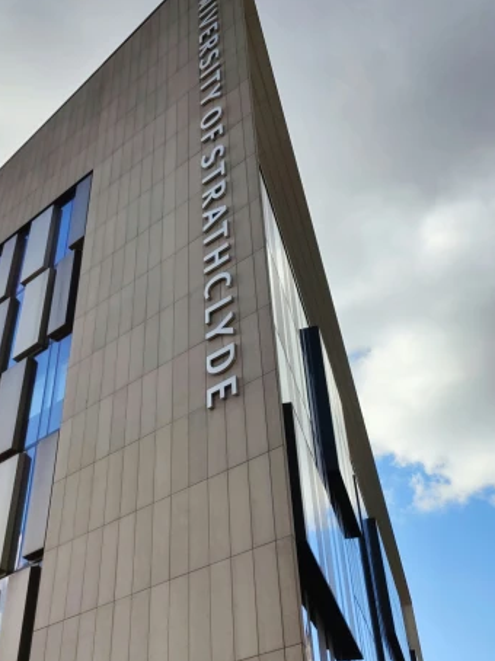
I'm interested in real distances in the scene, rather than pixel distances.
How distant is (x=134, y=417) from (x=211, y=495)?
5109 mm

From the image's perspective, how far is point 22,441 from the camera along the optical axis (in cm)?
2847

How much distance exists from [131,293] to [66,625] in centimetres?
1187

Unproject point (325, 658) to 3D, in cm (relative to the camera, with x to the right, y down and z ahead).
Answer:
(227, 962, 2137)

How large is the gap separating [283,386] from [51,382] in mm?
11800

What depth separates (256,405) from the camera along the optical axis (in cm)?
2032

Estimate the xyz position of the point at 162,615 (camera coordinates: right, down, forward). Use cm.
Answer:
(-226, 750, 1904)

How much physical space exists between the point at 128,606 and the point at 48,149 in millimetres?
27195

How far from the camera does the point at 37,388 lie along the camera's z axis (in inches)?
1177

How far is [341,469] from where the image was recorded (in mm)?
28778

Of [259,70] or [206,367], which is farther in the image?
[259,70]

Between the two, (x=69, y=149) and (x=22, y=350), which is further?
(x=69, y=149)

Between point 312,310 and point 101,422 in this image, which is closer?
point 101,422

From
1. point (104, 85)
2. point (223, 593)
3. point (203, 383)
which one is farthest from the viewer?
point (104, 85)

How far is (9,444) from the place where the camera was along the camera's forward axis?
2847 centimetres

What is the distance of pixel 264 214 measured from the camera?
82.5ft

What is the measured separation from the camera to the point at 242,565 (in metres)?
18.1

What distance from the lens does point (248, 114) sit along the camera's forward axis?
26.7 m

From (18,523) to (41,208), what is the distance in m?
17.2

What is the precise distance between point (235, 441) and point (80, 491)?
272 inches

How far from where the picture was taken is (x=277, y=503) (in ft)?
60.3

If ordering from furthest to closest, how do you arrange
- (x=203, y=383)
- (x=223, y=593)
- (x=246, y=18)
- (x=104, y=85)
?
(x=104, y=85)
(x=246, y=18)
(x=203, y=383)
(x=223, y=593)

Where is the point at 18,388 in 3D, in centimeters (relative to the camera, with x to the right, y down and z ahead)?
(-977, 244, 3023)
